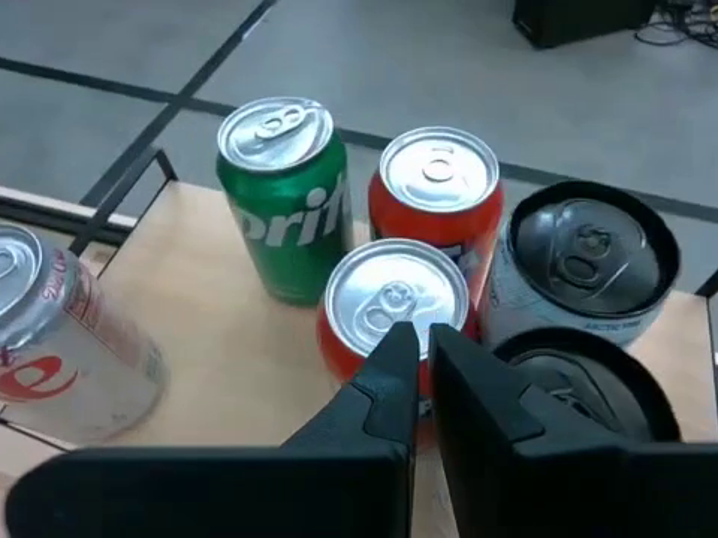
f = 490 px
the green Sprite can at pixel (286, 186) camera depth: 230 mm
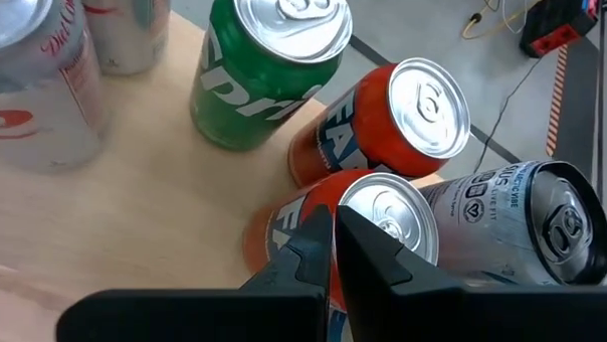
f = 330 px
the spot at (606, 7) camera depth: 3005 mm
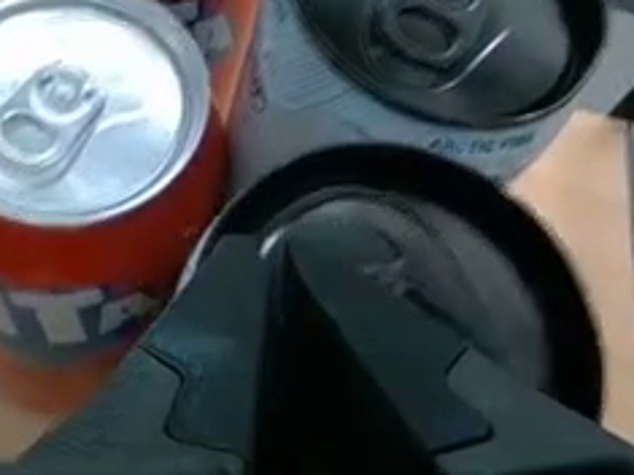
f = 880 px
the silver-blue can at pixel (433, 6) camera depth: 139 mm
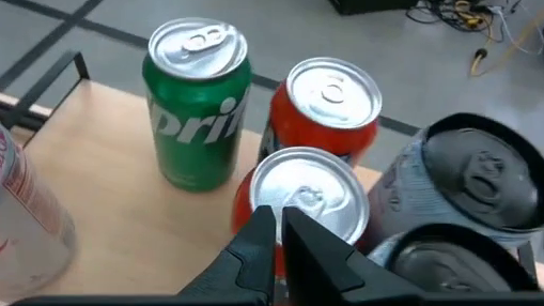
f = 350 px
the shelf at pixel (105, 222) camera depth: 253 mm
